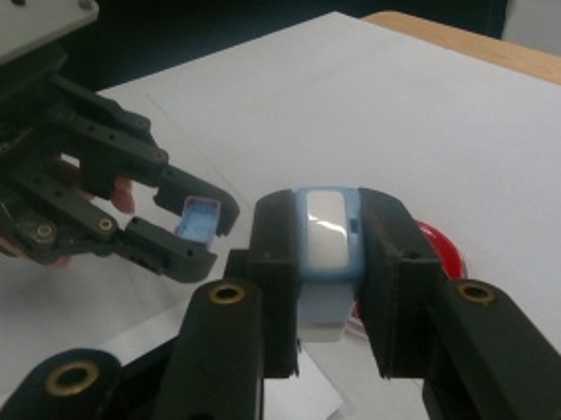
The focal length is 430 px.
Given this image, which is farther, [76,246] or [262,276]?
[76,246]

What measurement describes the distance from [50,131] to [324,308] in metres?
0.157

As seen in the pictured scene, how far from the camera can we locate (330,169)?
32.8cm

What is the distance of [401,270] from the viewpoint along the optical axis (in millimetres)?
73

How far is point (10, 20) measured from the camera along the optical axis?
5.71 inches

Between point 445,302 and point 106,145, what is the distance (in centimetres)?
17.6

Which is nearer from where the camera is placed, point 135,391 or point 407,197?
point 135,391

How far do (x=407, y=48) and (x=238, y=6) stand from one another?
46.7 cm

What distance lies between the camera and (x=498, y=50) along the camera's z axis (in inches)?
19.10

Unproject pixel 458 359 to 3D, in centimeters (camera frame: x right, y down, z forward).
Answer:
(2.5, 2.1, 6.1)

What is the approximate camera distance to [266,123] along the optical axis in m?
0.391

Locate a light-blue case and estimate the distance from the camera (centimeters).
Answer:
[324, 252], 8.9 centimeters

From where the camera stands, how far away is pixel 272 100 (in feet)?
1.390

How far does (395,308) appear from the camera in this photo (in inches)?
2.94

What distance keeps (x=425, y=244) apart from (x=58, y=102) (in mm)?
179

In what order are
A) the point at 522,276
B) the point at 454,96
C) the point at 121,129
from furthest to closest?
the point at 454,96, the point at 522,276, the point at 121,129

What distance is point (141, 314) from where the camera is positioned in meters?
0.249

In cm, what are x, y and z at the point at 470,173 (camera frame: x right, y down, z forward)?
(13.5, -2.6, 30.3)
